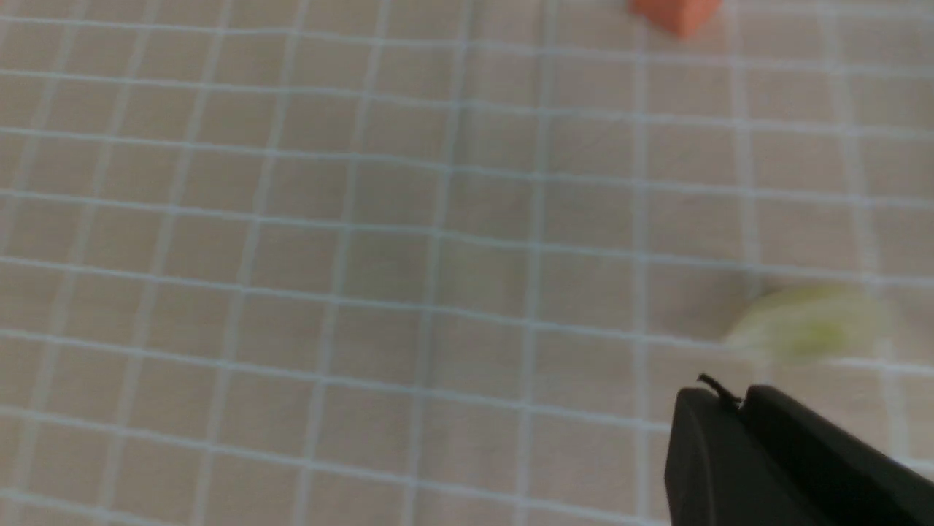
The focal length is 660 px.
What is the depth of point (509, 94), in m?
0.35
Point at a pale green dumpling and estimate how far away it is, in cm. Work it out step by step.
Pixel: (805, 324)
Edges: (725, 338), (886, 308)
Size in the image = sqrt((886 - 725)**2 + (338 - 308)**2) = 164 px
Actual size ~ 6.8 cm
Depth = focal length * actual size / size in the image = 660 * 6.8 / 164 = 27.4 cm
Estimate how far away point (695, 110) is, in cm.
33.7
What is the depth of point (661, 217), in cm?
31.5
